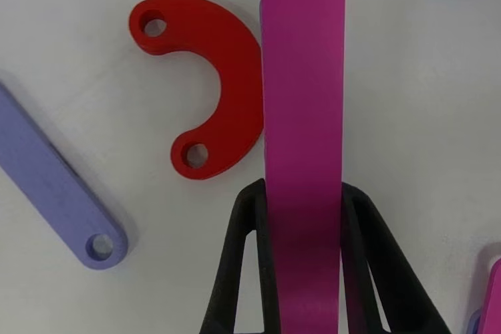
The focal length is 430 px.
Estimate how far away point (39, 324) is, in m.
0.17
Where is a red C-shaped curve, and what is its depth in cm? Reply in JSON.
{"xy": [206, 32], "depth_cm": 15.8}
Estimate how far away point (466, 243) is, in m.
0.17
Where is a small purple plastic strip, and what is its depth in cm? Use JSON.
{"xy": [1, 125], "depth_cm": 15.7}
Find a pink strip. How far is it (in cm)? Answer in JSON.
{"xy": [301, 2], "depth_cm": 10.0}
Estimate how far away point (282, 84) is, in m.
0.11
